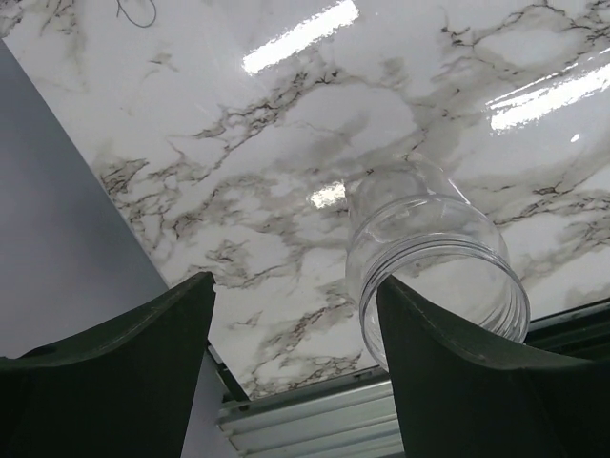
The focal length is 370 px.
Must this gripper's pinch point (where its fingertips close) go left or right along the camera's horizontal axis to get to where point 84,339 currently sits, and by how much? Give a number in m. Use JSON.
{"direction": "left", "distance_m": 0.043}

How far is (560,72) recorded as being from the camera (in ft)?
0.706

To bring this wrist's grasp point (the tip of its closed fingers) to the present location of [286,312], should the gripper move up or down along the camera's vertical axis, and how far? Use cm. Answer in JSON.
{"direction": "down", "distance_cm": 4.5}

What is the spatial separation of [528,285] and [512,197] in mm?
73

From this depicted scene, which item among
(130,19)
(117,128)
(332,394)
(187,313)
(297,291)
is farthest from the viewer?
(332,394)

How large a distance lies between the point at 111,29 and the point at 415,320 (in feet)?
0.799

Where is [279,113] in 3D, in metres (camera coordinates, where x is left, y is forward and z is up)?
(0.018, 0.237, 0.077)

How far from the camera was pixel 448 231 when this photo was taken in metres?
0.256

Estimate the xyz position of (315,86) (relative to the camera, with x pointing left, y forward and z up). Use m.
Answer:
(-0.005, 0.229, 0.090)

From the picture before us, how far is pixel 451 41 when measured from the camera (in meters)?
0.213

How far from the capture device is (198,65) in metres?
0.229

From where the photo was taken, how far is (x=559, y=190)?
0.244 meters

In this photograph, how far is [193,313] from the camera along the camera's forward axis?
12.5 cm

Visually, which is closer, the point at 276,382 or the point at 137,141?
the point at 137,141

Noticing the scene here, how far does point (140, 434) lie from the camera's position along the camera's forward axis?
87 mm

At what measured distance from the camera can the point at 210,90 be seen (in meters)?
0.235

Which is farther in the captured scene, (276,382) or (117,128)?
(276,382)

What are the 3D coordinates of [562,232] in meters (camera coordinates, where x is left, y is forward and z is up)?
(-0.176, 0.255, 0.001)

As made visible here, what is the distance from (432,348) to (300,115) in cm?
18.7

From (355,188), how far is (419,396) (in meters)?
0.176

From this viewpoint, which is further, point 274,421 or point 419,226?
point 274,421

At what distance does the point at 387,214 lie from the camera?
0.831ft

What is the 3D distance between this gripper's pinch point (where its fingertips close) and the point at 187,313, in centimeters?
4.4

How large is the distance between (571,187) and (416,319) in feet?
0.699

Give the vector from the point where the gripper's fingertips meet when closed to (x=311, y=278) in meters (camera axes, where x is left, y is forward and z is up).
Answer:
(-0.009, 0.137, -0.015)

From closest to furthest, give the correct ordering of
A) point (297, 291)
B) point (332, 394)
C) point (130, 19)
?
point (130, 19)
point (297, 291)
point (332, 394)

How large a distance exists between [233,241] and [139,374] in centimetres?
19.4
